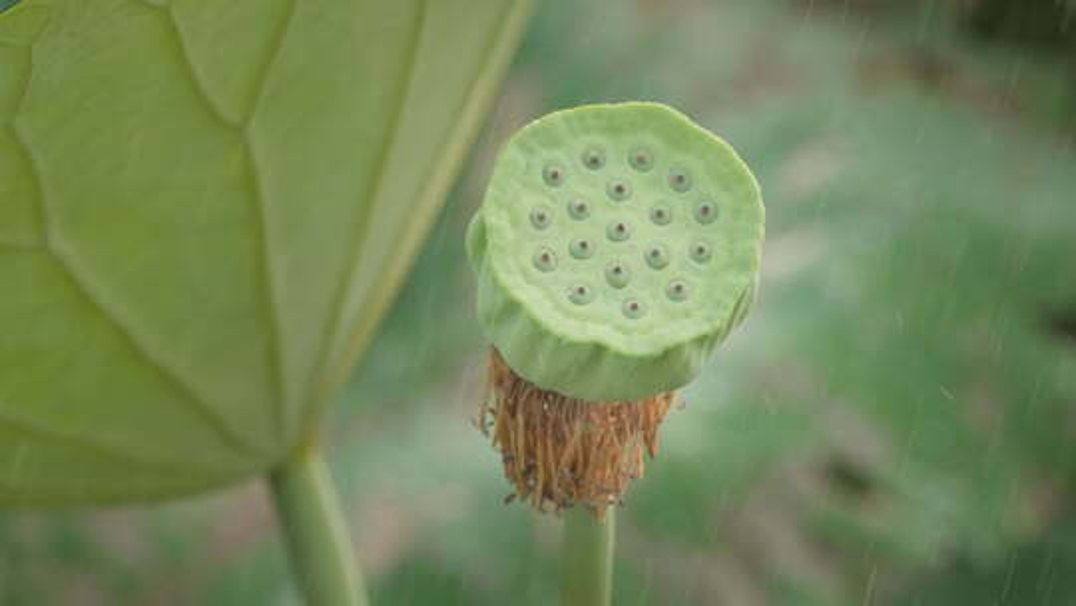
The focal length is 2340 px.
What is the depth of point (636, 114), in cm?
65.0
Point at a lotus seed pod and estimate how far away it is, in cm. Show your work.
Position in the image: (604, 288)
Edge pixels: (544, 507), (652, 104)
Apparent size = √((652 − 544)² + (507 − 104)²) = 417 px
Physical size ≈ 11.5 cm
Depth = focal length × physical size / apparent size = 2340 × 11.5 / 417 = 64.5 cm
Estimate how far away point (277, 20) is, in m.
0.694
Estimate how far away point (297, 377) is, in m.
0.816
